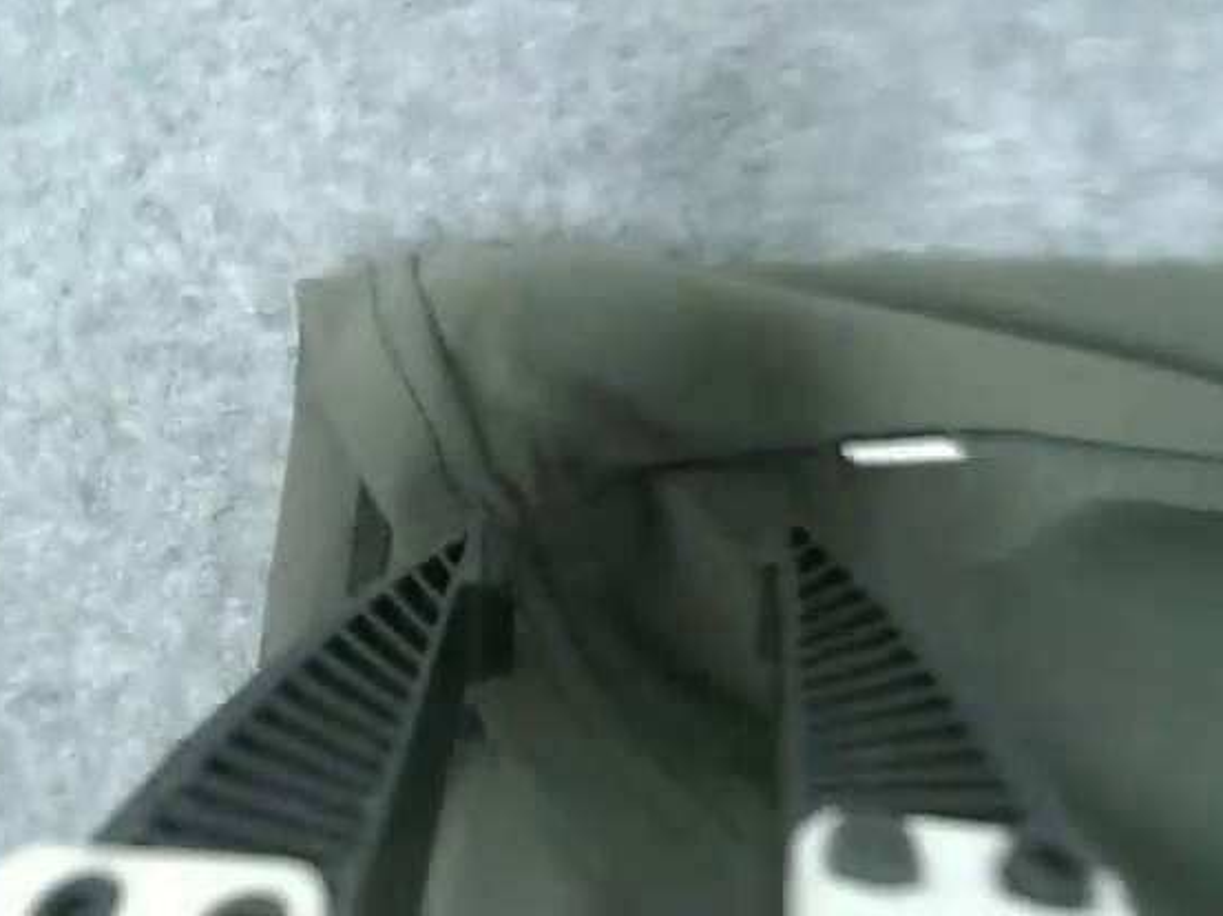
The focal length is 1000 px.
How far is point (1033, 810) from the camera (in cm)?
8.0
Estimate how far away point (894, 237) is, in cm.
17.3
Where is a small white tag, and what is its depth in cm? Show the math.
Location: (905, 450)
Edges: (841, 455), (965, 448)
Span in pixels = √((965 − 841)² + (455 − 448)²) = 124 px
Real span ≈ 1.8 cm
Distance = focal length × real span ÷ span in pixels = 1000 × 1.8 ÷ 124 = 14.5 cm
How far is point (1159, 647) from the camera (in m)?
0.14
